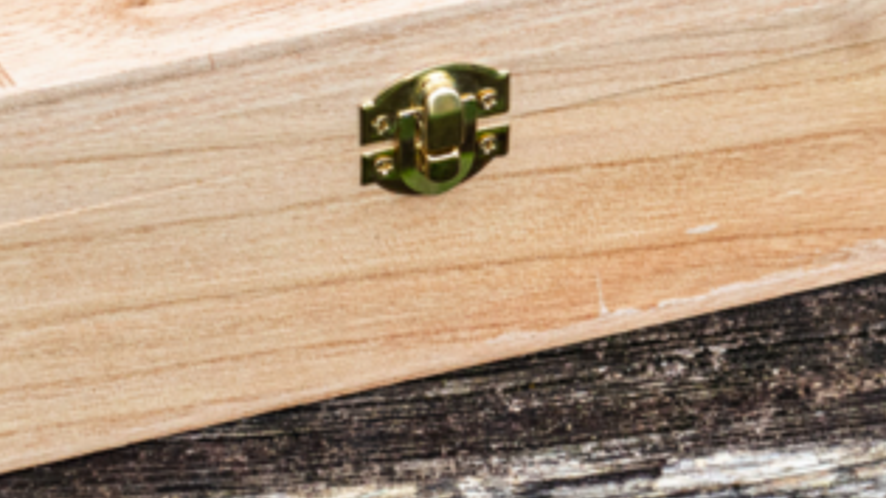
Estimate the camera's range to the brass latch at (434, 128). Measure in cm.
Around 63.4 centimetres.
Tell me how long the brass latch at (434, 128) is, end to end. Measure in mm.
Around 33 millimetres, longest side.
